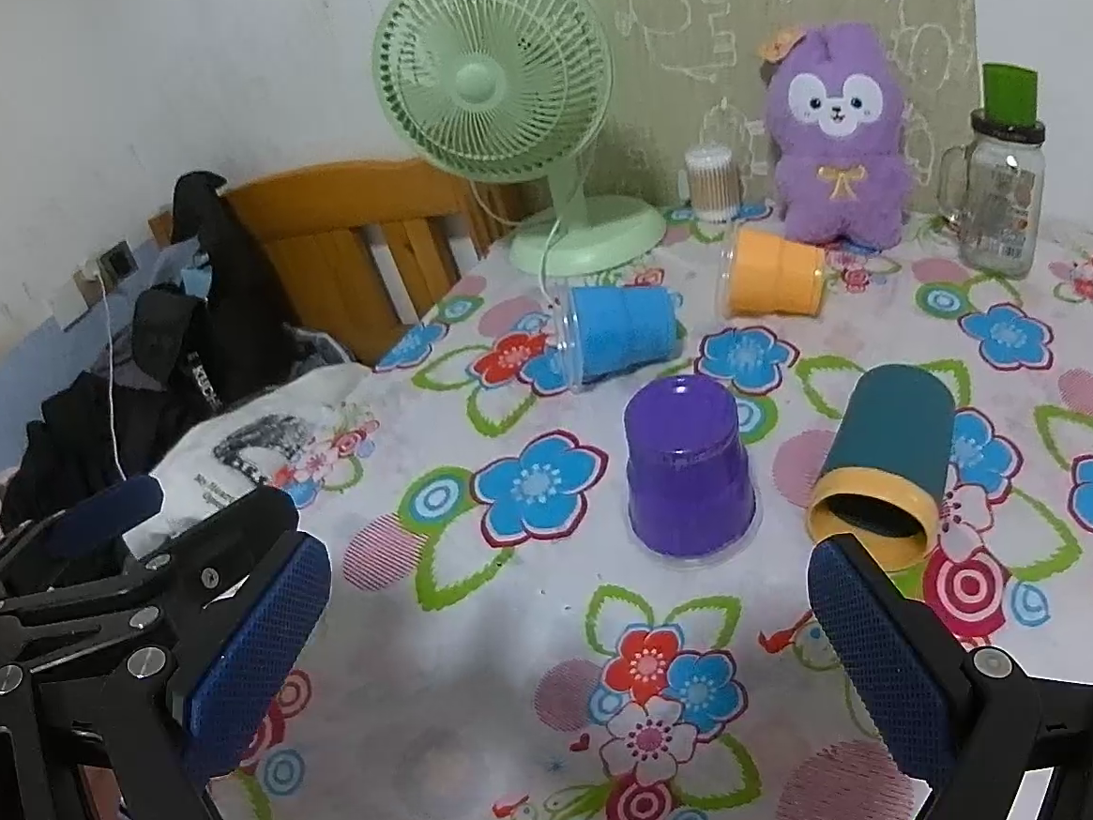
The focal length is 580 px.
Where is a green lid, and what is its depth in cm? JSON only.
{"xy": [1007, 83], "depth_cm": 32.0}
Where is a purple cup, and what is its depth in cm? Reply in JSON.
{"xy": [690, 465], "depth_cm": 24.9}
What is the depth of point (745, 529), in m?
0.284
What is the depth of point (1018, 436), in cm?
28.0
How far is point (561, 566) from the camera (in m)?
0.304
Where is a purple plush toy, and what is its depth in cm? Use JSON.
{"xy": [835, 100], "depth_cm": 44.8}
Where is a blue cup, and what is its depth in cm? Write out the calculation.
Location: (611, 329)
Endpoints: (611, 287), (622, 371)
Apparent size = √((622 − 611)² + (371 − 287)²) = 85 px
True size ≈ 6.0 cm
Distance = focal length × true size ÷ apparent size = 580 × 6.0 ÷ 85 = 40.9 cm
